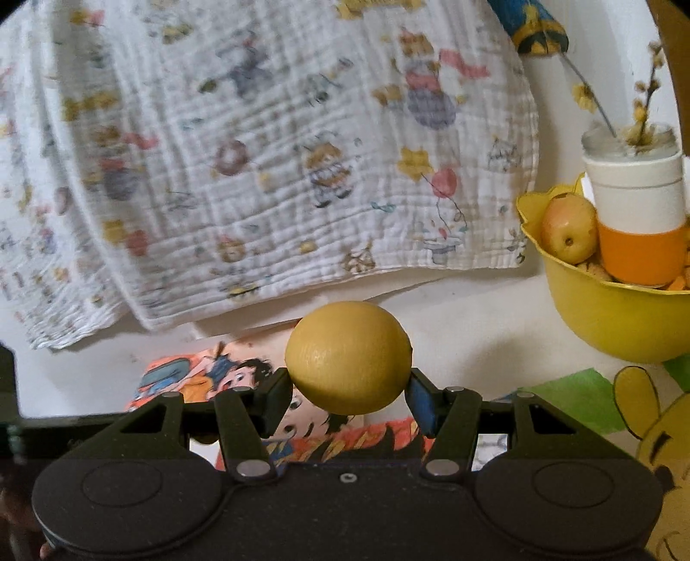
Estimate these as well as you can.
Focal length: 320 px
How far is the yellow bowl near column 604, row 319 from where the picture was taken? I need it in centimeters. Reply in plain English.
From the lens, the yellow bowl near column 604, row 319 is about 16.6 centimeters away.
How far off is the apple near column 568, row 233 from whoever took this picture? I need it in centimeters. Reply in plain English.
Measured from the camera, the apple near column 568, row 233 is 20.4 centimeters away.
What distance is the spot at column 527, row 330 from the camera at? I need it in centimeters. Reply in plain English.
The spot at column 527, row 330 has a depth from the camera of 26.3 centimeters.
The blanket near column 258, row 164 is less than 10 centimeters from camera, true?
No.
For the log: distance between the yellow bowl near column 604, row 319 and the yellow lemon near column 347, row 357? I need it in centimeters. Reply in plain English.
In the real scene, the yellow bowl near column 604, row 319 and the yellow lemon near column 347, row 357 are separated by 17.9 centimeters, point to point.
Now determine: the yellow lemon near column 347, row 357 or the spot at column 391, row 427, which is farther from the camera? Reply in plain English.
Of the yellow lemon near column 347, row 357 and the spot at column 391, row 427, the one farther from the camera is the spot at column 391, row 427.
